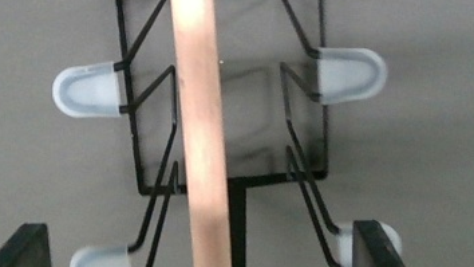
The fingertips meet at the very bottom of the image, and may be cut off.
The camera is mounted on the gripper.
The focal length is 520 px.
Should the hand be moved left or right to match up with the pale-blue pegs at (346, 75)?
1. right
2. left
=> 1
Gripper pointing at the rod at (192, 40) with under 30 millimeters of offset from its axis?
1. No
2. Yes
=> 1
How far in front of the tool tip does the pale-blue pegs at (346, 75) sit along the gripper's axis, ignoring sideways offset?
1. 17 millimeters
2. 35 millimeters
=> 2
